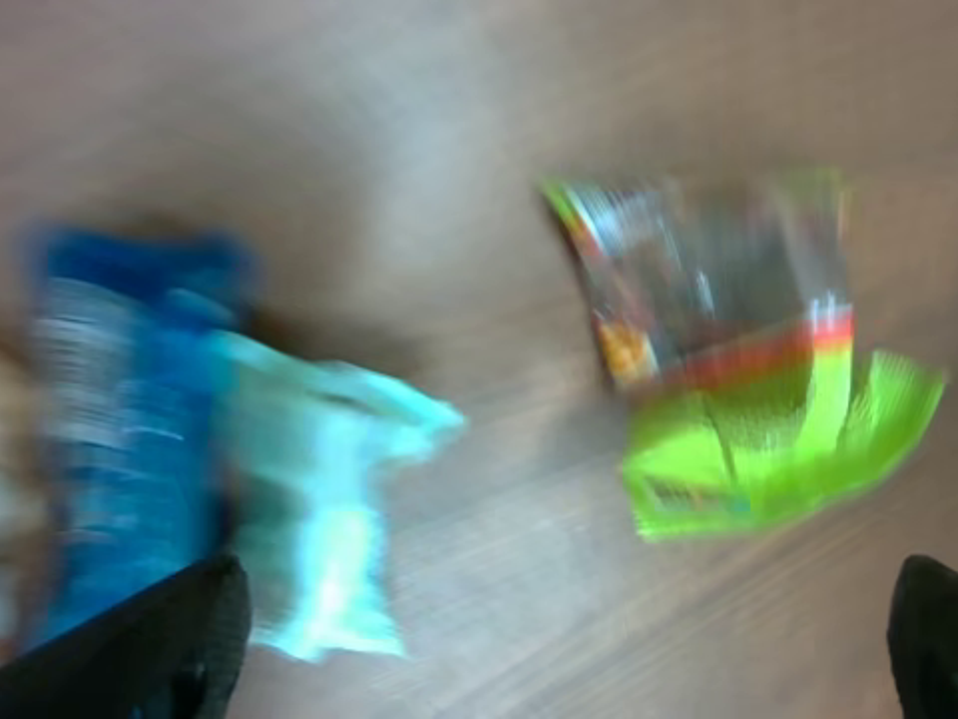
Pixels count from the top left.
Q1. What does the green packet measure across in millimetres?
A1. 52

Q2. Length of the green packet (longest side) in millimetres?
A2. 118

Q3. depth from camera for the green packet
(in millimetres)
A3. 222

